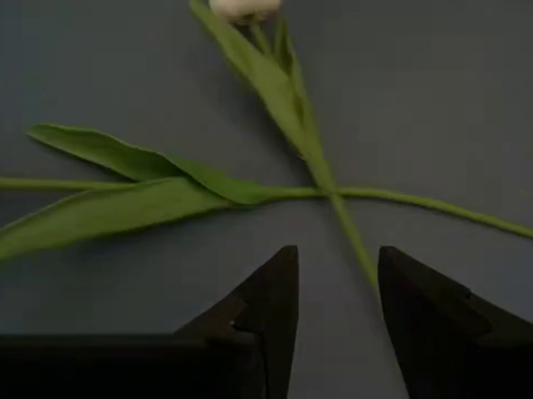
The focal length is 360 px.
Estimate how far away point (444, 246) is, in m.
0.18
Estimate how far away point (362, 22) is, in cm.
20.7
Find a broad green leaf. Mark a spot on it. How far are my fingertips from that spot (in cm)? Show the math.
Where the fingertips would meet: pixel (342, 265), depth ≈ 11.0 cm
Broad green leaf: pixel (100, 212), depth ≈ 13.2 cm
Ahead = object depth − fingertip depth = 13.2 − 11.0 = 2.2 cm
Right of the fingertips ≈ -8.7 cm
Down from the fingertips ≈ -1.6 cm
Straight-line distance = √(ahead² + right² + down²) = √(2.2² + (-8.7)² + (-1.6)²) = 9.1 cm
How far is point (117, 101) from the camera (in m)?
0.16
